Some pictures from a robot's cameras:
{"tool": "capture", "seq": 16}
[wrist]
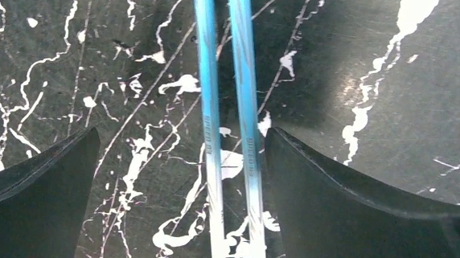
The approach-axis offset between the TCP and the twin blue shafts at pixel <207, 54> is 2.2 centimeters.
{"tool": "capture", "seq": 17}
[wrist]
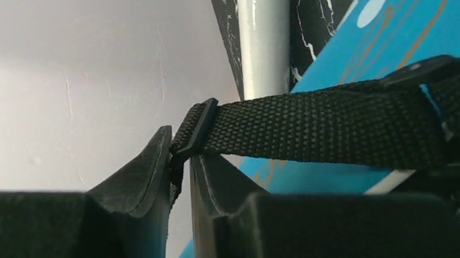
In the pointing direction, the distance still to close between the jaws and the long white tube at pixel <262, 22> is 24.9 centimeters.
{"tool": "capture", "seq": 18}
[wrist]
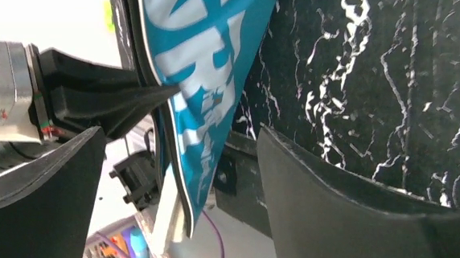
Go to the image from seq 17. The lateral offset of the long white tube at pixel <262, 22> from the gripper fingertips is 9.4 centimeters to the right.
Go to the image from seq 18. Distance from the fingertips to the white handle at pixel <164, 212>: 36.5 centimeters.
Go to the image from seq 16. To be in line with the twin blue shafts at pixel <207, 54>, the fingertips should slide 1.1 centimeters to the right.
